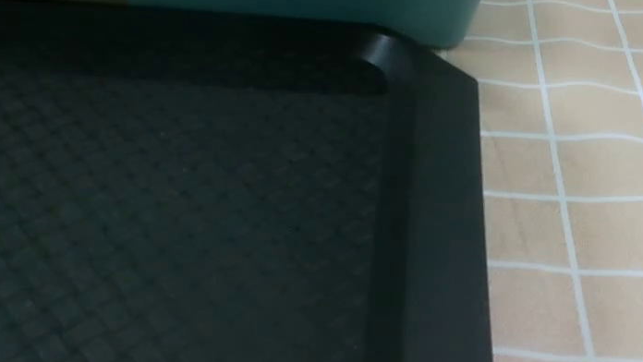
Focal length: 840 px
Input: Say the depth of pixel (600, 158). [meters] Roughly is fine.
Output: That's 0.36 meters.
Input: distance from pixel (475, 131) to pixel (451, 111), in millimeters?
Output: 16 millimeters
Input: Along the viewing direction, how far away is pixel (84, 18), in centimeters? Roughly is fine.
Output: Pixel (84, 18) sits about 41 centimeters away.
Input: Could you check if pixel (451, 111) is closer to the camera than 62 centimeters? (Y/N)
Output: Y
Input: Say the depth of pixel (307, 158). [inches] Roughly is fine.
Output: Maybe 14 inches.
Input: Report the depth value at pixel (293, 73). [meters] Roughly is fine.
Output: 0.40 meters from the camera.
